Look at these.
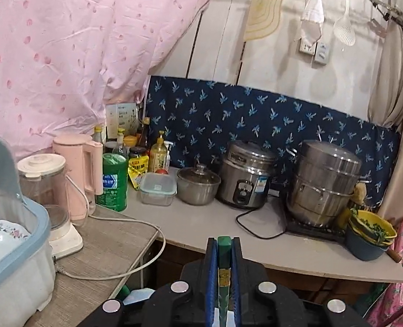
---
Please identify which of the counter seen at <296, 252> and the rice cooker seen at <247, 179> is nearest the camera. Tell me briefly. The counter is nearer the lens.
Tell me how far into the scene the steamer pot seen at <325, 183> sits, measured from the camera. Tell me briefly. I'd estimate 74.1 centimeters.
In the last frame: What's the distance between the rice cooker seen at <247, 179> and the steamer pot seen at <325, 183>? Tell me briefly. It comes to 31.4 centimeters.
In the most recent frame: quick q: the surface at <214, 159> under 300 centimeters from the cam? yes
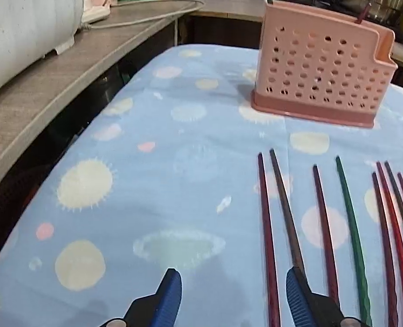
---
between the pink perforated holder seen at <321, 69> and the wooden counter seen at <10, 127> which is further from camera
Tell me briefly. The pink perforated holder is deeper.
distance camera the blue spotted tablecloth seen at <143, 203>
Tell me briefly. Roughly 24.8 centimeters from the viewpoint.
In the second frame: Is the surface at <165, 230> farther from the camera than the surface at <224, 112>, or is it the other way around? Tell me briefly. The surface at <224, 112> is farther.
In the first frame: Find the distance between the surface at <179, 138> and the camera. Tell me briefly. Somewhere near 124.5 centimeters.
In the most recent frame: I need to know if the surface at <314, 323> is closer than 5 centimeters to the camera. no
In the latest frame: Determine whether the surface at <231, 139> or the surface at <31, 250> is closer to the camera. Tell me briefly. The surface at <31, 250>.
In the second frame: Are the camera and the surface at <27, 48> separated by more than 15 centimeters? yes
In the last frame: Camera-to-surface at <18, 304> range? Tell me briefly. Roughly 17.2 centimeters.
